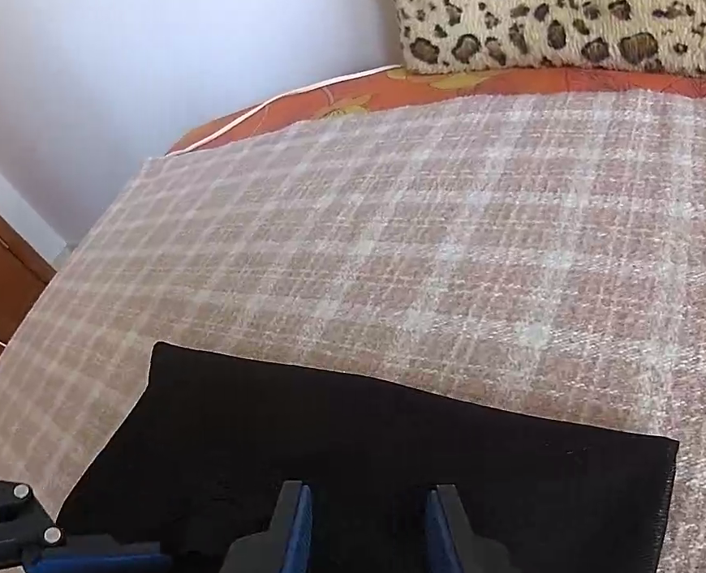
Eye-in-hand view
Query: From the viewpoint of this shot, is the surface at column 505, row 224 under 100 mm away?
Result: no
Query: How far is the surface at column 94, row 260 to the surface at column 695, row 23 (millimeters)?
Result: 532 mm
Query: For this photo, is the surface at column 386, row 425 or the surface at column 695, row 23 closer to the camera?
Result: the surface at column 386, row 425
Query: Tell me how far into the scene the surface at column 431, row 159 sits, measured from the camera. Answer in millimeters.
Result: 281 mm
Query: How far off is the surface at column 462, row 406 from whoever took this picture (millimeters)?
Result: 151 mm
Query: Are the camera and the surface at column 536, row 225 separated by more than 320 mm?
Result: no
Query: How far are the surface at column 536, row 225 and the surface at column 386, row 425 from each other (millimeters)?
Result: 115 mm
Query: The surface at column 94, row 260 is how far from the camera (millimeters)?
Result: 448 mm
